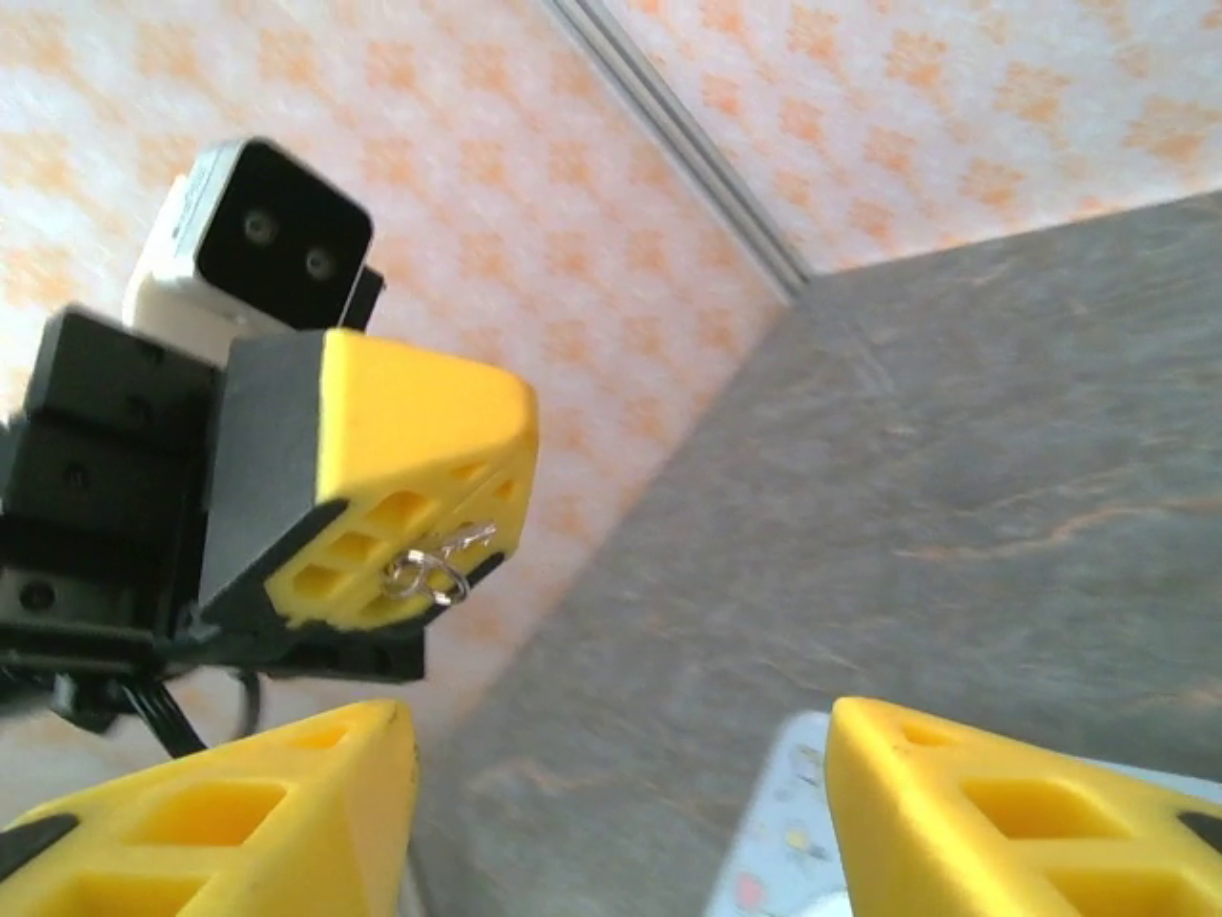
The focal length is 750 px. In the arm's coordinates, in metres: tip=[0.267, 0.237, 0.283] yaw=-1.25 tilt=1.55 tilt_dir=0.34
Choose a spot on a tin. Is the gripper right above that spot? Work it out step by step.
Tin: pixel (783, 851)
Where the gripper would land: below the image
Gap right in the image ≈ -0.083 m
Gap up in the image ≈ 0.122 m
Image right, in the arm's axes = (cos(yaw), sin(yaw)) = (cos(-1.25), sin(-1.25)) = (0.315, -0.949)
Image up, in the arm's axes = (-sin(yaw), cos(yaw)) = (0.949, 0.315)
Move = gap right * image right + gap up * image up = -0.083 * (0.315, -0.949) + 0.122 * (0.949, 0.315) = (0.090, 0.117) m
Goal = tip + move = (0.267, 0.237) + (0.090, 0.117) = (0.357, 0.354) m
Length of the move = sqrt(0.090^2 + 0.117^2) = 0.148 m
Lined up (within 0.02 m)? 0.148 >= 0.02, so no
